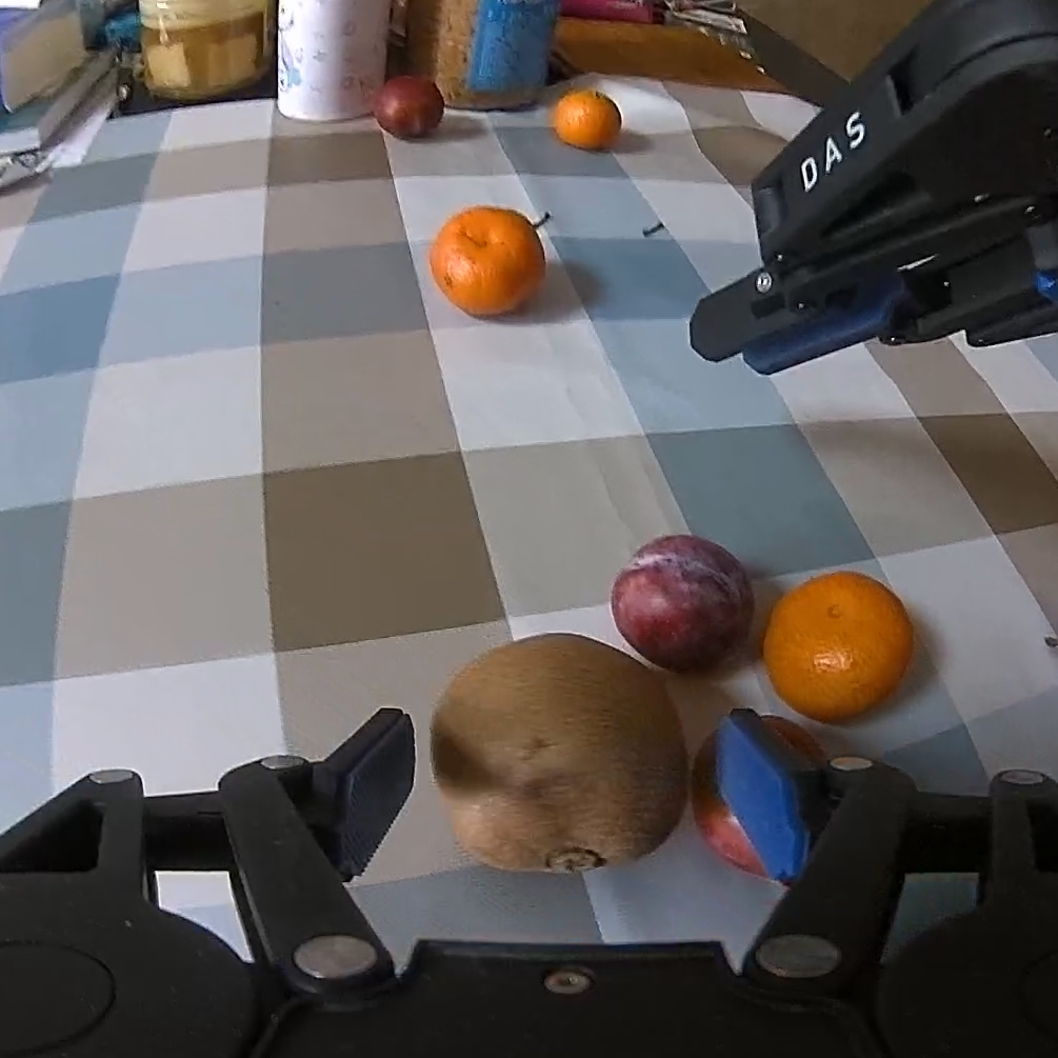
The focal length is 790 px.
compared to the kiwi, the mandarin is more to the right in this shot.
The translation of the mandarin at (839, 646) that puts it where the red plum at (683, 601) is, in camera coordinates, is 40 mm to the left, 12 mm up and 3 mm forward.
